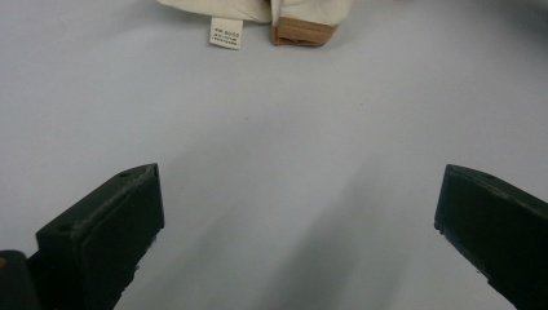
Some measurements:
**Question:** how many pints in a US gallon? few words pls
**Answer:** 8 pints

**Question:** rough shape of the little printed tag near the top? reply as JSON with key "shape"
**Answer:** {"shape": "rectangle"}

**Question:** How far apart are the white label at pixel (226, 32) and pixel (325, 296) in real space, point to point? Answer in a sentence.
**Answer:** distance from the white label at pixel (226, 32) to pixel (325, 296) is roughly 6.3 in

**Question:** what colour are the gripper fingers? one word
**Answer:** Black

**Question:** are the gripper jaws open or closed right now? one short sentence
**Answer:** The jaws are open.

